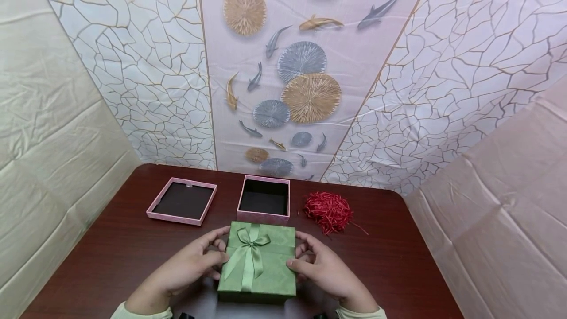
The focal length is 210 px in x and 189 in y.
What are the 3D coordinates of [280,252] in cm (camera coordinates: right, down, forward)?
(0.4, 22.5, 46.3)

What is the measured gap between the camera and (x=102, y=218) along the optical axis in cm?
62.1

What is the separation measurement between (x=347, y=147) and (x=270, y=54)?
1.246ft

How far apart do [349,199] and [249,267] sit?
1.657 feet

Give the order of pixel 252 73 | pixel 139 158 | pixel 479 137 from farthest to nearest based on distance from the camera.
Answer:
pixel 139 158
pixel 479 137
pixel 252 73

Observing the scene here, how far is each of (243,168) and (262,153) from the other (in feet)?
0.39

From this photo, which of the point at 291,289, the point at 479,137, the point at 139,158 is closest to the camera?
the point at 291,289

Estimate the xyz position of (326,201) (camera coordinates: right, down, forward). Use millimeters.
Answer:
(151, 151, 683)

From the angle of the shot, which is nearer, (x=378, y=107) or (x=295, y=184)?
(x=378, y=107)

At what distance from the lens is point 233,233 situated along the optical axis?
0.47 meters

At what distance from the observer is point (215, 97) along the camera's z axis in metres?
0.55

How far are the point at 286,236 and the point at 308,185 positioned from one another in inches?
15.67

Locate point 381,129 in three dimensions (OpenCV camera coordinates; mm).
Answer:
(290, -92, 605)

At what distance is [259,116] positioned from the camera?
0.59 meters

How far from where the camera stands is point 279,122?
0.60 m

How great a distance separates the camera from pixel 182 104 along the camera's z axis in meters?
0.57

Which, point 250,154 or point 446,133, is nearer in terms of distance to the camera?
point 446,133

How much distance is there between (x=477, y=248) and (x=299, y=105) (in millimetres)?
577

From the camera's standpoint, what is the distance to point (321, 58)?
466 mm

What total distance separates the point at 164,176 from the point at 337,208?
2.014 feet

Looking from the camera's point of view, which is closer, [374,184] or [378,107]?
[378,107]

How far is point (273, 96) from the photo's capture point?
54.2 centimetres

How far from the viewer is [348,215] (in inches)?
26.71
